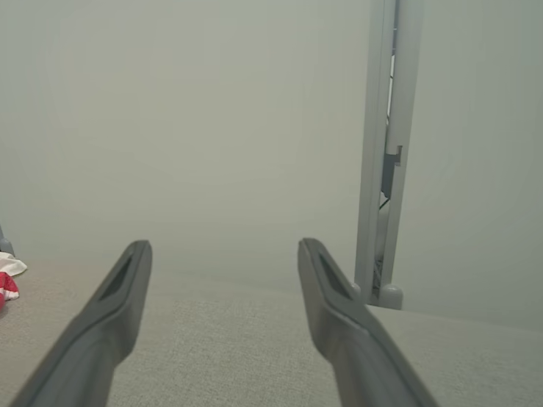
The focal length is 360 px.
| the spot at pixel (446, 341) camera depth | 370mm |
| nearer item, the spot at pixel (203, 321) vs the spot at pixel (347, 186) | the spot at pixel (203, 321) |
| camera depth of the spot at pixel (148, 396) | 278mm |
